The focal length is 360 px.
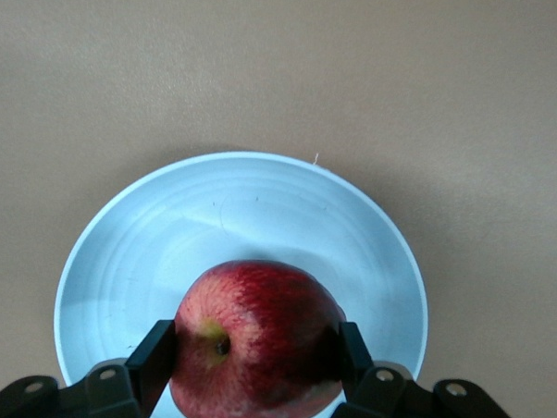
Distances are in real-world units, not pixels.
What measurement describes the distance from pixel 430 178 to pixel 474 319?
97mm

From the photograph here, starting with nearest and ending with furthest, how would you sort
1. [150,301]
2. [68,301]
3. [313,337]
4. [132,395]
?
[132,395] → [313,337] → [68,301] → [150,301]

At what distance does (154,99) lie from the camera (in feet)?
0.629

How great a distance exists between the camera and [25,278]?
207 mm

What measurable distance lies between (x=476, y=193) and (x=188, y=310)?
0.174 meters

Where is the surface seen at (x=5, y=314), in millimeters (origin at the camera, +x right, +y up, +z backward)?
(-162, -63, -210)

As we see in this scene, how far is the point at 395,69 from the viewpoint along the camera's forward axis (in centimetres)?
19.5

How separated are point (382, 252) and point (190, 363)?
0.113 meters

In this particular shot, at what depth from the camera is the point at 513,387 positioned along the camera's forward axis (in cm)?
23.7

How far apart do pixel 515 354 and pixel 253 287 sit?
7.73 inches

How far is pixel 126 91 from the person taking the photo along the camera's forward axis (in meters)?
0.190

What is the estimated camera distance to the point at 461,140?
0.670 ft

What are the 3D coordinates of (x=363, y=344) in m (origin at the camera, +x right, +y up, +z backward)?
(0.032, -0.051, -0.133)

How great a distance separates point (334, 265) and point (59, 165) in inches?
6.41

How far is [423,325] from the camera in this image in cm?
19.5

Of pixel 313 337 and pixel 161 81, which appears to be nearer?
pixel 313 337

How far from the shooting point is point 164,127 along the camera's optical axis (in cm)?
19.5

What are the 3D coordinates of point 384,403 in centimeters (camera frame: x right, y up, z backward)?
(2.9, -5.3, -9.6)

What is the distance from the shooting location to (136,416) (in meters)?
0.084

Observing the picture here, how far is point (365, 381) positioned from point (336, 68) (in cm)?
15.4

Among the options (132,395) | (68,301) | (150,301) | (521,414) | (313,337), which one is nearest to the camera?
(132,395)

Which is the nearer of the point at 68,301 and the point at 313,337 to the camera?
the point at 313,337
